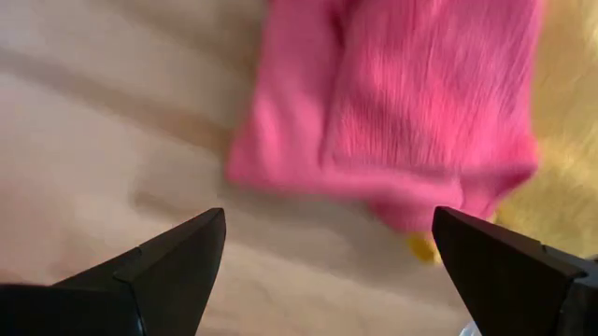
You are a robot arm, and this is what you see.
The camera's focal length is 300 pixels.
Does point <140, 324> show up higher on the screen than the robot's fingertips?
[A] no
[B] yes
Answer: A
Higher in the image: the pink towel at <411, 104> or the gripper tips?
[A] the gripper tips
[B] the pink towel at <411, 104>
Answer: B
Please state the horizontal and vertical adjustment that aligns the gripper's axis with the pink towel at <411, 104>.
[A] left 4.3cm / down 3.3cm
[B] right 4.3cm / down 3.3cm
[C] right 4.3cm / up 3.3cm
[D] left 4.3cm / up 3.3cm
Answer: C
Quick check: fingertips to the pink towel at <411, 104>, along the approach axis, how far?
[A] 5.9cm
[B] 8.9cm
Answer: A
